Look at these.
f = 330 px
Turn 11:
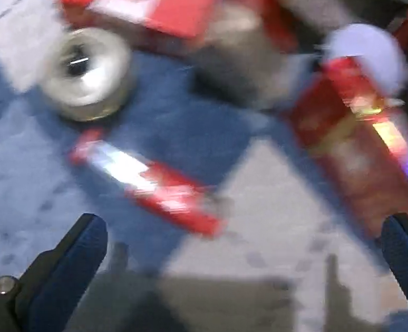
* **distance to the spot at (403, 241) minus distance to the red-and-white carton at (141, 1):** -84 mm
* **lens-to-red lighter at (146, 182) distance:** 163 mm
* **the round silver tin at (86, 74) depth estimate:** 152 mm
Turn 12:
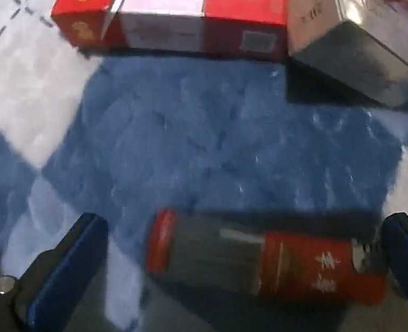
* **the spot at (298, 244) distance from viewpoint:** 106 mm
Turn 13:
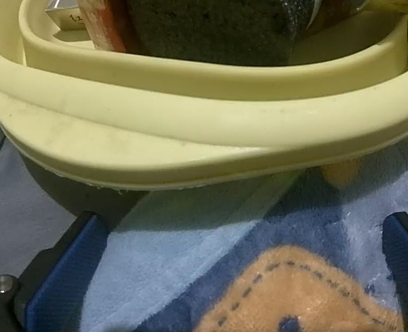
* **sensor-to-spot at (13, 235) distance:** 120 mm
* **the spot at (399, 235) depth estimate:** 93 mm
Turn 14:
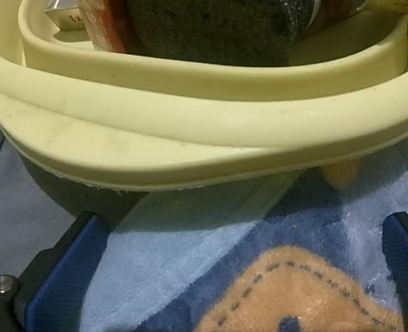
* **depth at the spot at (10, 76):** 90 mm
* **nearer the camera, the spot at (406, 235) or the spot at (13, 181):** the spot at (406, 235)
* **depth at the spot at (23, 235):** 120 mm
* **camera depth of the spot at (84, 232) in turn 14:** 99 mm
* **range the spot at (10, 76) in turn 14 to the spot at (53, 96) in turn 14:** 24 mm
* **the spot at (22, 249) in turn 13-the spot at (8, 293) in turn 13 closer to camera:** the spot at (8, 293) in turn 13
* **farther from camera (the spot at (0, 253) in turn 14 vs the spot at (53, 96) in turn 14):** the spot at (0, 253) in turn 14
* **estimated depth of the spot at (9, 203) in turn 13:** 128 mm
